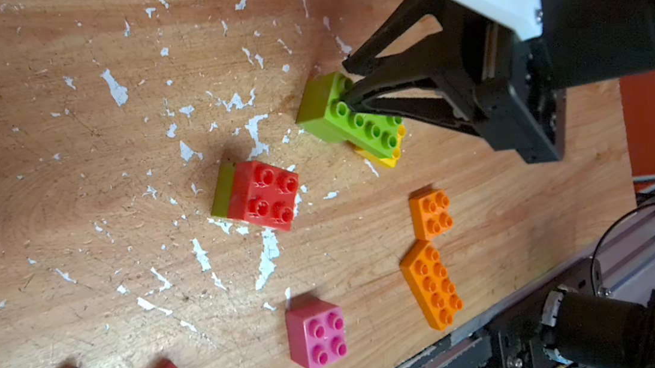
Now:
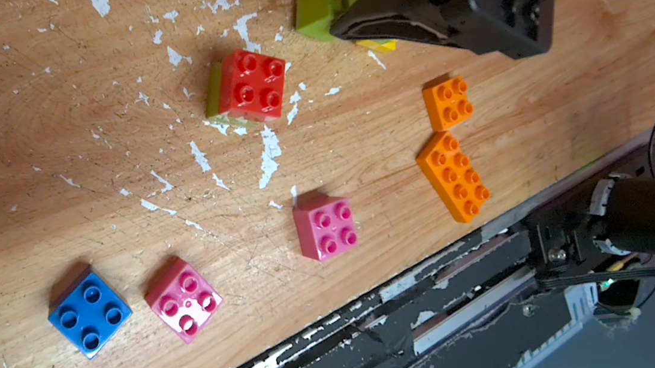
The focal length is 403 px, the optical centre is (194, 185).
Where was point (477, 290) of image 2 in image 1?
out of view
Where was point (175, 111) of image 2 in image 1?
[182, 206]
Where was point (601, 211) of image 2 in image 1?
[551, 322]
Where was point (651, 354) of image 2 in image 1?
out of view
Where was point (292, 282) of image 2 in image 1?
out of view
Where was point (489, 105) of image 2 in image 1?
[464, 216]
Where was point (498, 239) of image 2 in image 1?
[464, 343]
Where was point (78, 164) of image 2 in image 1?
[77, 258]
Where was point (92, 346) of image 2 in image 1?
out of view
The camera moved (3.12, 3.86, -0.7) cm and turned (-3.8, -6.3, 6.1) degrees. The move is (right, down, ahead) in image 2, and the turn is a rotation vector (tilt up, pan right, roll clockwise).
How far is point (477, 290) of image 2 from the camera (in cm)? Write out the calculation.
In image 1: out of view, so can't triangulate
Depth ≈ 33.5 cm
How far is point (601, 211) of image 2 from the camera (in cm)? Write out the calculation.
In image 1: (551, 322)
Lens distortion: small, but non-square pixels can throw off triangulation
Depth ≈ 34.4 cm
